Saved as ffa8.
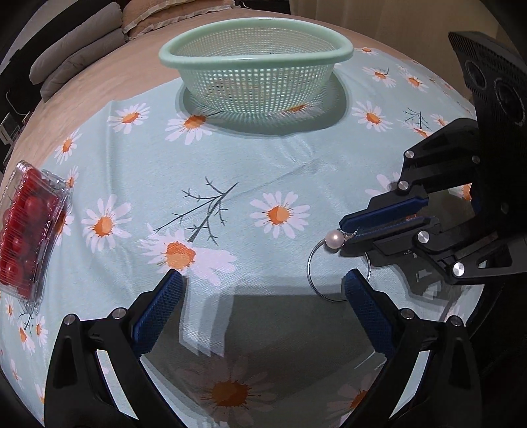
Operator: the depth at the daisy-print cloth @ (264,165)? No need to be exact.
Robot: approximately 16 cm
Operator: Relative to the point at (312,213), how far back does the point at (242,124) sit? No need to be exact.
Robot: approximately 4 cm
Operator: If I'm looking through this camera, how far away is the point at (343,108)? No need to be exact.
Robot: approximately 20 cm
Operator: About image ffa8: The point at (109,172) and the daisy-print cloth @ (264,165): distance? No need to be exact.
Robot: approximately 15 cm
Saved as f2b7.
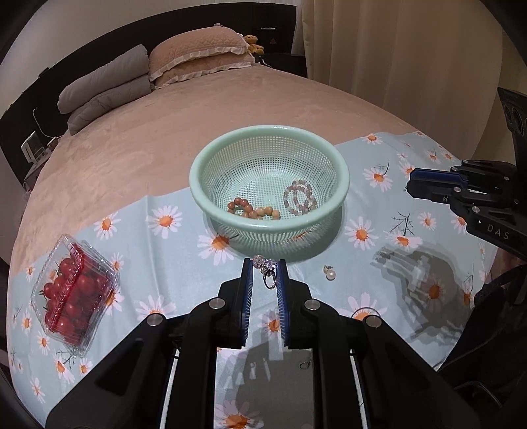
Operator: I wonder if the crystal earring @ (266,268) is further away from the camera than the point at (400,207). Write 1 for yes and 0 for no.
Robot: 0
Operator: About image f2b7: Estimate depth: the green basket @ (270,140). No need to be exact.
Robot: approximately 33 cm
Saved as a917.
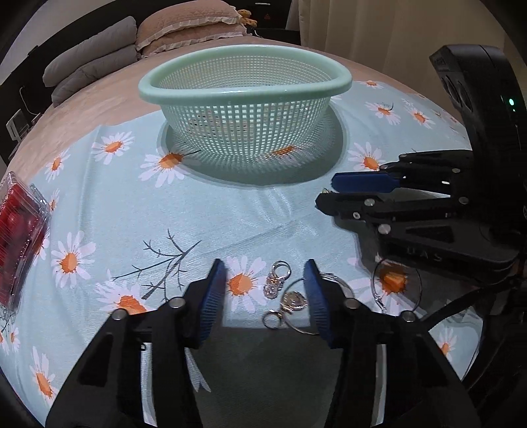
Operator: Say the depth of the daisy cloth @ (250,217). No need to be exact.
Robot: approximately 14 cm
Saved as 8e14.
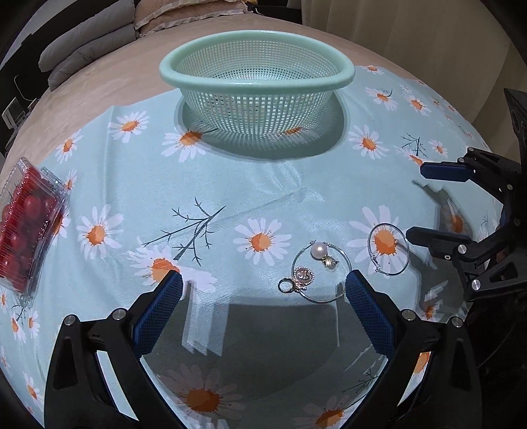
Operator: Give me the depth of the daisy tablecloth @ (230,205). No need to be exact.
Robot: approximately 16 cm
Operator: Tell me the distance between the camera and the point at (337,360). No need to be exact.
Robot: approximately 11 cm
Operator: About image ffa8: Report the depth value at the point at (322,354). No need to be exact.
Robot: approximately 10 cm
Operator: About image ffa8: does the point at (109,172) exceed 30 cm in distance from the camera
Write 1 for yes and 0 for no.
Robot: 0
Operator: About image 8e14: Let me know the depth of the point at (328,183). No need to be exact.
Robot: approximately 17 cm
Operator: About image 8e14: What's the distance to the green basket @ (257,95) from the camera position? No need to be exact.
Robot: approximately 12 cm
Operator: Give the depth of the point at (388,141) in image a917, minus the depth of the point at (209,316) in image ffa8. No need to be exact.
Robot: 10 cm
